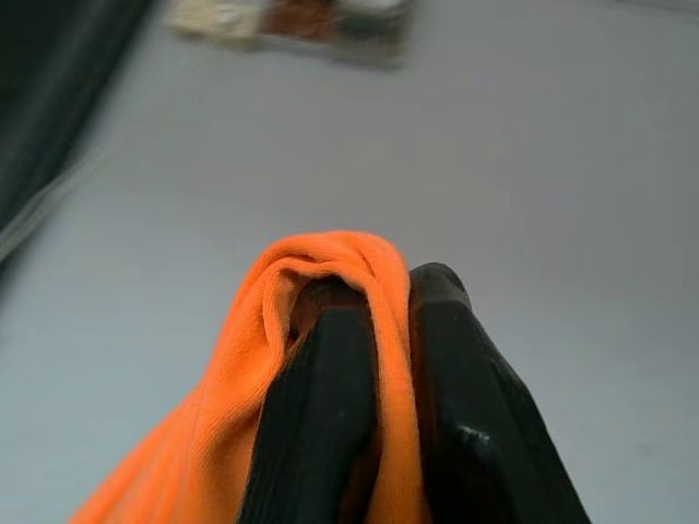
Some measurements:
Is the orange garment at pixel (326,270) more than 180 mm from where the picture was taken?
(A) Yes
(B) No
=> (B) No
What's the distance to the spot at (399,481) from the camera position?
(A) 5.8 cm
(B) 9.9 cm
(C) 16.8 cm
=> (A) 5.8 cm
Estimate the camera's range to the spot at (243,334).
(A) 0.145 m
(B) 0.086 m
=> (B) 0.086 m
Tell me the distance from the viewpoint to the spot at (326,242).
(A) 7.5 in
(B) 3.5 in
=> (B) 3.5 in
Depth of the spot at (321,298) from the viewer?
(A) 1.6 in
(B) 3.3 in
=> (B) 3.3 in
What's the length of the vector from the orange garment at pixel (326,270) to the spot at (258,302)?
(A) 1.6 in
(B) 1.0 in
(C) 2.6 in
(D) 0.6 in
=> (D) 0.6 in
